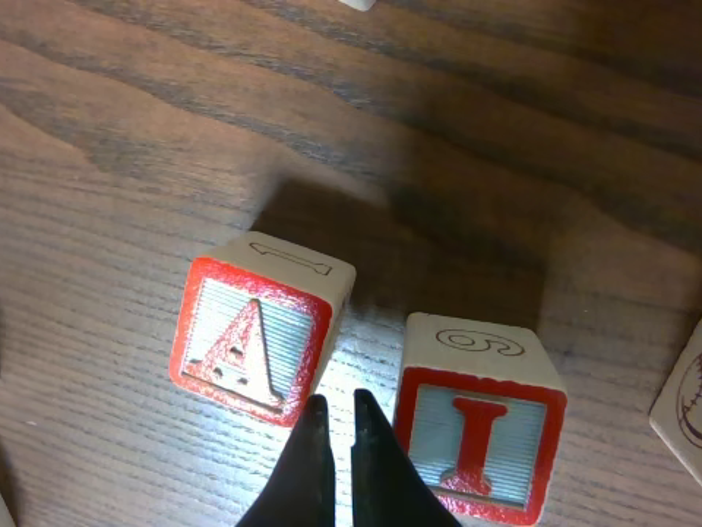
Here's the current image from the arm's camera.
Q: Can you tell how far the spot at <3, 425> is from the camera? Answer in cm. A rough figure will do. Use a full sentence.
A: The distance between the lens and the spot at <3, 425> is 14 cm.
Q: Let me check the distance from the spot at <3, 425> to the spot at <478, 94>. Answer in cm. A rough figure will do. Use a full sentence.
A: The 3D distance between the spot at <3, 425> and the spot at <478, 94> comes to 17 cm.
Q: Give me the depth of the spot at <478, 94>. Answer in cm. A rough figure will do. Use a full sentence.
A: The estimated depth of the spot at <478, 94> from the camera is 10 cm.
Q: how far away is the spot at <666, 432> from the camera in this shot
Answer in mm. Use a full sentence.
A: The camera sees the spot at <666, 432> at a depth of 105 mm.
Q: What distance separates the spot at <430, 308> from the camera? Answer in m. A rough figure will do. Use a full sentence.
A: Seen from the camera, the spot at <430, 308> lies at a depth of 0.12 m.
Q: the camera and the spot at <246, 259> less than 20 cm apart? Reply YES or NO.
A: YES
